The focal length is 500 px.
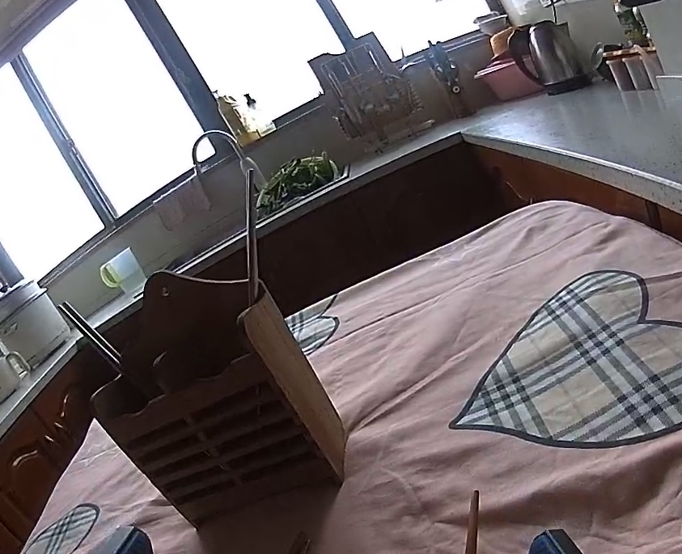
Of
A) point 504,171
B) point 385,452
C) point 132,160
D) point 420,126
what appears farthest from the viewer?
point 132,160

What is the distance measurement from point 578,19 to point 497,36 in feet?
1.140

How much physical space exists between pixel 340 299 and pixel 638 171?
0.410 metres

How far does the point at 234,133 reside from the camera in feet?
6.254

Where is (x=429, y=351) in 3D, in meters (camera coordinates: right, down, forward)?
(0.078, 0.065, 0.434)

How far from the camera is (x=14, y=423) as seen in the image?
115.7 centimetres

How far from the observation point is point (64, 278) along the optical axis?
6.937ft

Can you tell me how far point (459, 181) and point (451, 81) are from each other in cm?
50.3

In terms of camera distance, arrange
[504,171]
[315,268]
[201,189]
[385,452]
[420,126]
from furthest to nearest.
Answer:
[201,189] → [420,126] → [315,268] → [504,171] → [385,452]

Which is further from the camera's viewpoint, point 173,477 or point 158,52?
point 158,52

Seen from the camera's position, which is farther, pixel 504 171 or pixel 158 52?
pixel 158 52

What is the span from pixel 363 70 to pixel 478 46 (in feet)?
1.536

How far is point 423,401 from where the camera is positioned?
1.225ft

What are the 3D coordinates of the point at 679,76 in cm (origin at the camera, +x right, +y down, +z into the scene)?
(58.3, -39.7, 68.6)

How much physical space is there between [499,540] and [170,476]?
0.248 meters

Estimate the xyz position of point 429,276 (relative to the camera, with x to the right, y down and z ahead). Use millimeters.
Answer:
(107, -3, 605)

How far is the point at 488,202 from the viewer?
1386 mm

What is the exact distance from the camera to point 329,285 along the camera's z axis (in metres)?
1.509

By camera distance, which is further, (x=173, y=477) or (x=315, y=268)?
(x=315, y=268)

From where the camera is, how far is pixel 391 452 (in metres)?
0.337

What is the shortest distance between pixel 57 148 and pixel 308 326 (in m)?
2.097

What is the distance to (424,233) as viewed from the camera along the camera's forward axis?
144.0 centimetres

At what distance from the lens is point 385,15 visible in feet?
6.334
